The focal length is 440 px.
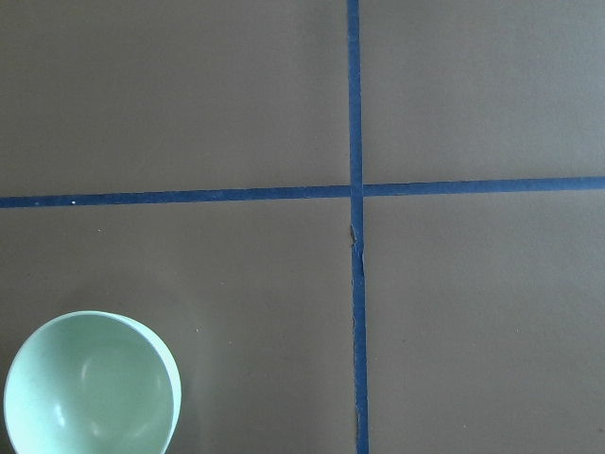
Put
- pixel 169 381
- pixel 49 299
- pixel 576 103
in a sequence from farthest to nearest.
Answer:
pixel 49 299
pixel 576 103
pixel 169 381

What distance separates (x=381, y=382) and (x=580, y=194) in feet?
0.729

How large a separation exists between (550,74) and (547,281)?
0.170 m

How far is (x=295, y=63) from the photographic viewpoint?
380 millimetres

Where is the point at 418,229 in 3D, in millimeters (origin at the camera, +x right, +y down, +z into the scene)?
(95, 3, 363)

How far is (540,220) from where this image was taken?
0.354 meters

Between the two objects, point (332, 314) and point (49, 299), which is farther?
point (49, 299)

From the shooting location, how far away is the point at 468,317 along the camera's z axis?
355 mm

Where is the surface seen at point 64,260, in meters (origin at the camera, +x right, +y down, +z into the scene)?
(-0.214, 0.031, 0.392)

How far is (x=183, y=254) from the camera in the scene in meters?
0.381

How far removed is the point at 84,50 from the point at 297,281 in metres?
0.287

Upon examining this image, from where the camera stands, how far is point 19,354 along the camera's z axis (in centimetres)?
33.2

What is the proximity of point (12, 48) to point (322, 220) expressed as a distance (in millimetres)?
333

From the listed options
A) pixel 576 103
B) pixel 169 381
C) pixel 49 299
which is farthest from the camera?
pixel 49 299

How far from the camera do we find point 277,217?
0.375 m

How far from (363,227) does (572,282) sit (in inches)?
6.75

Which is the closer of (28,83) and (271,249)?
(271,249)

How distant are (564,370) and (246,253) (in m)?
0.274

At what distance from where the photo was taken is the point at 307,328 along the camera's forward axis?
1.205ft

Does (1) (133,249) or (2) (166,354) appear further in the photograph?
(1) (133,249)

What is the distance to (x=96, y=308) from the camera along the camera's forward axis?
0.387m

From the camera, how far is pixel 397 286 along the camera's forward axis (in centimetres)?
36.2

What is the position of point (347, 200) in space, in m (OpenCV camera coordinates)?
(0.037, -0.022, 0.370)
